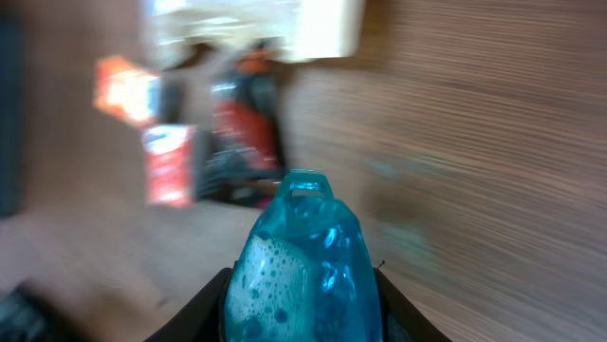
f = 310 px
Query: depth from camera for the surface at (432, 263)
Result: around 214 millimeters
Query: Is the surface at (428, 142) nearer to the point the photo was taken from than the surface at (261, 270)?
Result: no
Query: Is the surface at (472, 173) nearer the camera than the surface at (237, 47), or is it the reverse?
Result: the surface at (472, 173)
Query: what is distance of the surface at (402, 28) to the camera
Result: around 208 millimeters
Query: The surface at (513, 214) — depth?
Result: around 190 millimeters
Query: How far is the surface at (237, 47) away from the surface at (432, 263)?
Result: around 216 millimeters
